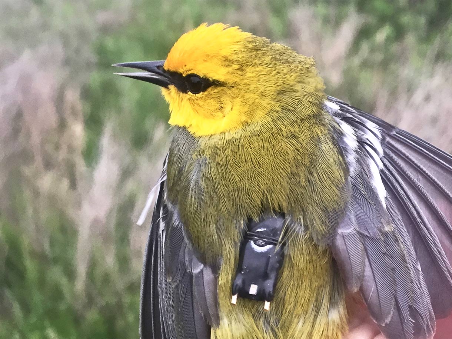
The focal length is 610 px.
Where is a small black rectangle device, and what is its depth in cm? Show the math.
Location: (260, 259)
Edge pixels: (251, 299), (269, 217)
Span in the image = √((269 - 251)² + (299 - 217)²) = 84 px
True span ≈ 1.3 cm
Distance from the camera = focal length × true span / span in the image = 610 × 1.3 / 84 = 9.4 cm
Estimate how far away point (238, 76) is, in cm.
9.7
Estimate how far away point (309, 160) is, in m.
0.096
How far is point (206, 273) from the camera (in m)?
0.098
